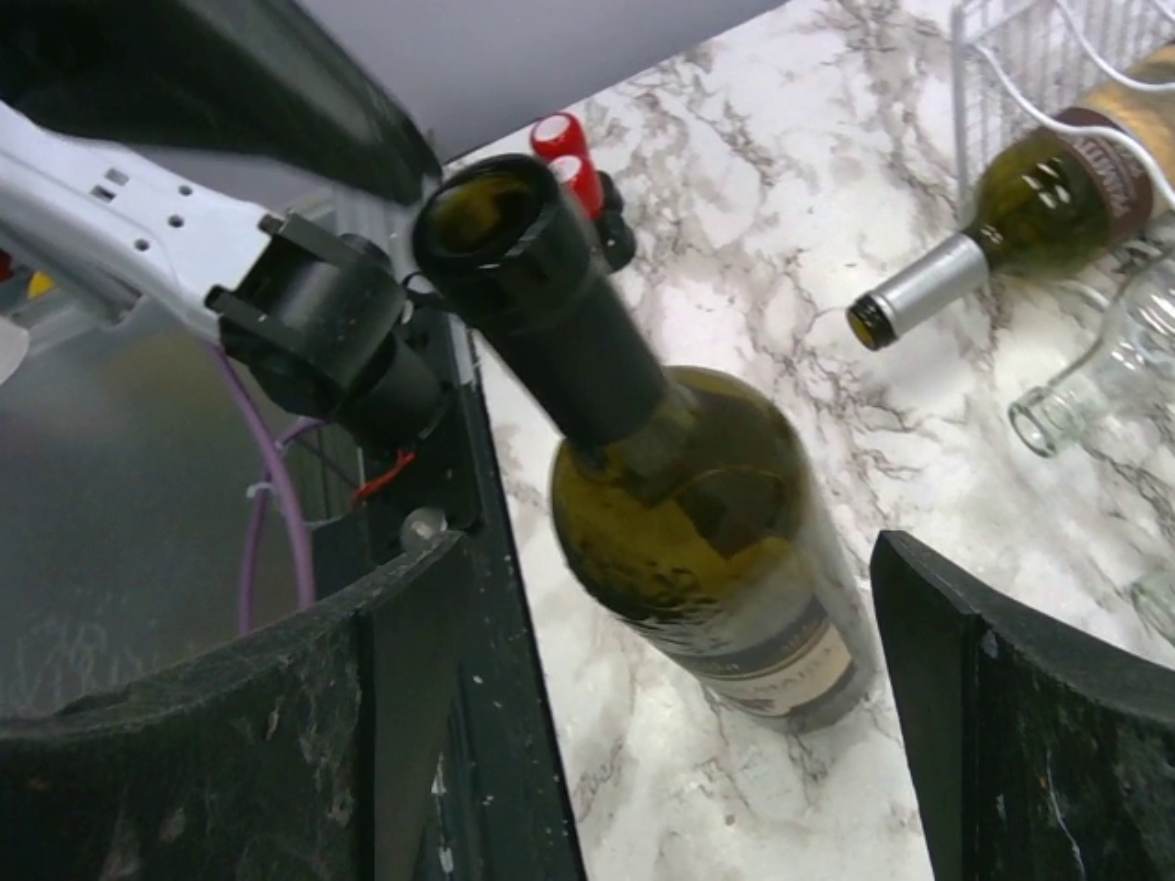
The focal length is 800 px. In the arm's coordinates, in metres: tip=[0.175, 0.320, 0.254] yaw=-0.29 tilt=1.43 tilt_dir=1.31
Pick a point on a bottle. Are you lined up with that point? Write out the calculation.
Bottle: pixel (693, 498)
Going straight down, the gripper lands at: (834, 769)
Offset right in the picture ≈ -0.004 m
Offset up in the picture ≈ 0.025 m
Picture right, in the arm's axes = (cos(yaw), sin(yaw)) = (cos(-0.29), sin(-0.29)) = (0.958, -0.286)
Picture up, in the arm's axes = (-sin(yaw), cos(yaw)) = (0.286, 0.958)
Move = offset right · picture right + offset up · picture up = -0.004 · (0.958, -0.286) + 0.025 · (0.286, 0.958) = (0.003, 0.025) m
Target = tip + move = (0.175, 0.320) + (0.003, 0.025) = (0.178, 0.345) m
Length of the move = √(0.003² + 0.025²) = 0.025 m
Lined up (within 0.02 m)? 0.025 ≥ 0.02, so no
